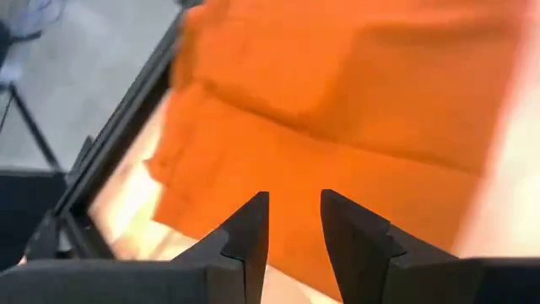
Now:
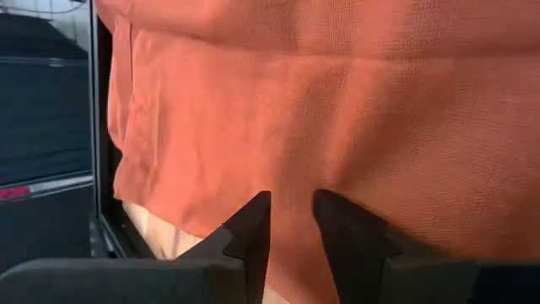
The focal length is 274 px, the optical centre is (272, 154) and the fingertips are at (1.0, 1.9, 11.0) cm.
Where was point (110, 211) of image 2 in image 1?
[78, 211]
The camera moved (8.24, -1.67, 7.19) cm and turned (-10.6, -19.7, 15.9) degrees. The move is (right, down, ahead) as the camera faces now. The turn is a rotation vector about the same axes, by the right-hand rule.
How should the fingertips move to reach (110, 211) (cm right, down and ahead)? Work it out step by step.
Match in image 1: (78, 211)
Lens distortion: small
Without the rotation = (78, 211) rotated by (10.6, 19.7, -15.9) degrees = (210, 186)
Shift in x = 210 - 110 = 100 px
Pixels from centre = 210 - 272 = -62 px
Depth = (focal length × move right - pixels from centre × move ahead) / shift = (274 × 8.24 - (-62) × 7.19) / 100 = (2257.76 - (-445.78)) / 100 = 2703.54 / 100 = 27.0 cm
Right of the camera = (x - centre x) × depth / focal length = (110 - 272) × 27.0 / 274 = -16.0 cm
Down from the camera = (y - centre y) × depth / focal length = (211 - 154) × 27.0 / 274 = 5.6 cm
Offset = (right, down, depth) - fingertips = (-16.0, 5.6, 27.0) - (1.0, 1.9, 11.0) = (-17.0, 3.7, 16.0) cm
Between the fingers? no
